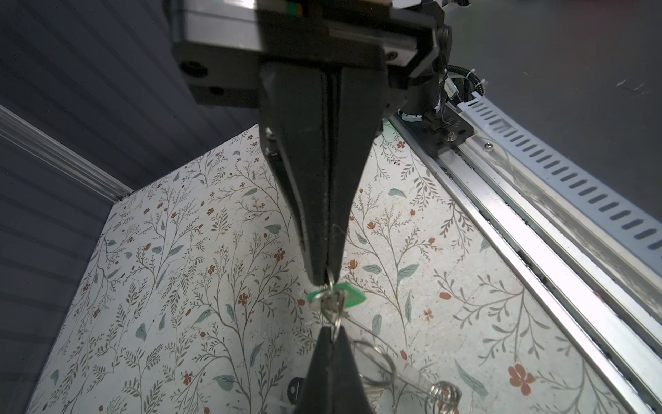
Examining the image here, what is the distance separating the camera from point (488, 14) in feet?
1.594

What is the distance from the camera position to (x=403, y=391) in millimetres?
217

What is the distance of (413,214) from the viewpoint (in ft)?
1.010

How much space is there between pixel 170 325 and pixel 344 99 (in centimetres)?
41.7

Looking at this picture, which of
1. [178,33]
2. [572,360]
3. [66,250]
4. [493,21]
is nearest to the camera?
[178,33]

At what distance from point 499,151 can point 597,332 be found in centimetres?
20.4

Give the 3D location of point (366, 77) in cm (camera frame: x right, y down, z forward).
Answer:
(1.3, -4.3, 8.3)

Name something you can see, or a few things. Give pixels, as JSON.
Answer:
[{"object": "green tag", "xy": [345, 293]}]

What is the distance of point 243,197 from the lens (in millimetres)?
451

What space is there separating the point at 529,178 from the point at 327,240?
306 millimetres

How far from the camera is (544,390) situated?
187mm

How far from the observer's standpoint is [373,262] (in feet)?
0.960

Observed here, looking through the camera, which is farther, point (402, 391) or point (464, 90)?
point (464, 90)

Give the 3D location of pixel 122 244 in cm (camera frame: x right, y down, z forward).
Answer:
(-46.1, 7.6, 51.2)

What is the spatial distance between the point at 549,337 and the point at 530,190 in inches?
5.84

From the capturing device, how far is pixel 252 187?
1.498ft

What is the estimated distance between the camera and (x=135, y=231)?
1.701 feet

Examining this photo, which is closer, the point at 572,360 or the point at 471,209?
the point at 572,360
